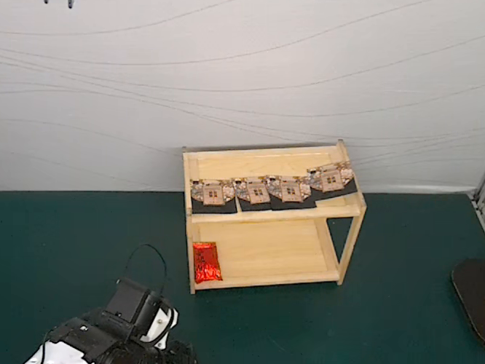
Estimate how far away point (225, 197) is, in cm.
94.2
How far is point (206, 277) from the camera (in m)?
1.040
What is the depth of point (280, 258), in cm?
109.6
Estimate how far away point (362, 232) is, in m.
0.951
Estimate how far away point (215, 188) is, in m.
0.954
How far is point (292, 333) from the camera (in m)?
1.026
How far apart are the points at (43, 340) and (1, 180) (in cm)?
76.1
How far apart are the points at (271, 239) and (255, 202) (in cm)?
21.2
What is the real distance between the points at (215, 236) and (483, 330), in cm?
54.7
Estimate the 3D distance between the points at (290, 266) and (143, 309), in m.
0.471
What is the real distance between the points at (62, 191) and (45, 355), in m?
0.740
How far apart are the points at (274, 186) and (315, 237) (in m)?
0.239
